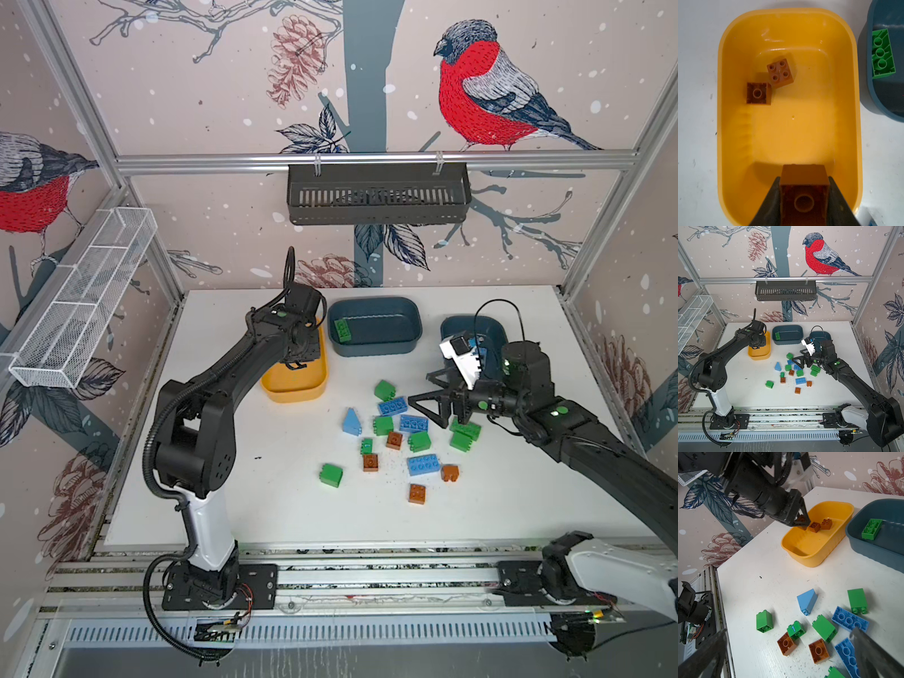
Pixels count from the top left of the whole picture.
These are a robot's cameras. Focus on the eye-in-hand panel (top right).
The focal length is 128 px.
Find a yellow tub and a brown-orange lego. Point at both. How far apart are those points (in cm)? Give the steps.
Yellow tub: at (719, 98), depth ≈ 14.8 cm
Brown-orange lego: at (804, 174), depth ≈ 8.4 cm
Offset in the image plane ≈ 11.1 cm
Depth offset = 14.8 - 8.4 = 6.4 cm
Total distance = √(offset in the image plane² + depth offset²) = √(11.1² + 6.4²) = 12.8 cm
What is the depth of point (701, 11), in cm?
22.1
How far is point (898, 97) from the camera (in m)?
0.206
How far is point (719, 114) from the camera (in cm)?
14.7
